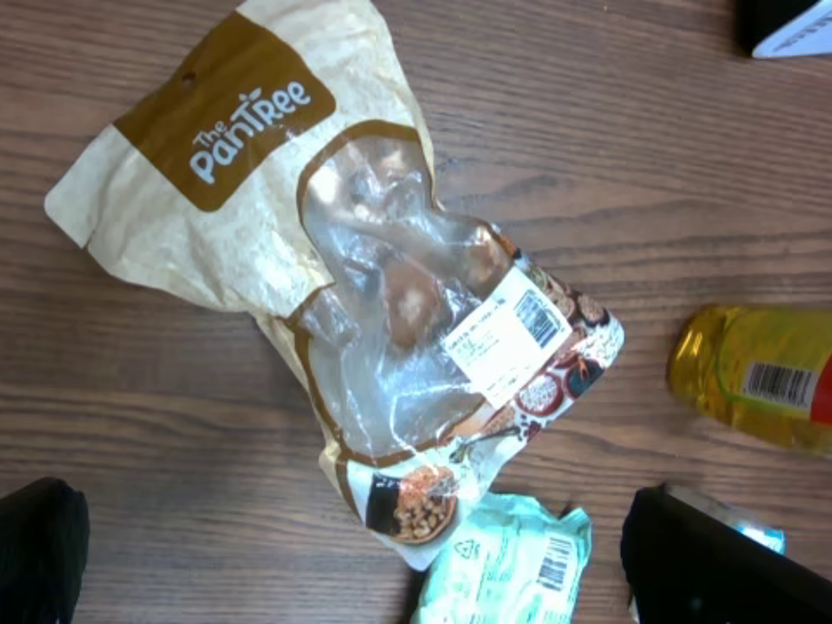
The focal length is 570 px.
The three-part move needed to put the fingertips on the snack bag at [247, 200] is 3.6 centimetres left, 2.0 centimetres up and 12.6 centimetres forward.
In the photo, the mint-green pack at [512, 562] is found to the right of the gripper.
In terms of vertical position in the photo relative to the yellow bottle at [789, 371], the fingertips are further down.
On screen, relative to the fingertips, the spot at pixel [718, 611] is lower.
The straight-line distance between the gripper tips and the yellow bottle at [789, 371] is 22.5 centimetres.
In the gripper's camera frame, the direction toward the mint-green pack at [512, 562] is down.
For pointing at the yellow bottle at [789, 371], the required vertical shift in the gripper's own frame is down.
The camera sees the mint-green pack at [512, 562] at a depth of 25.9 centimetres.
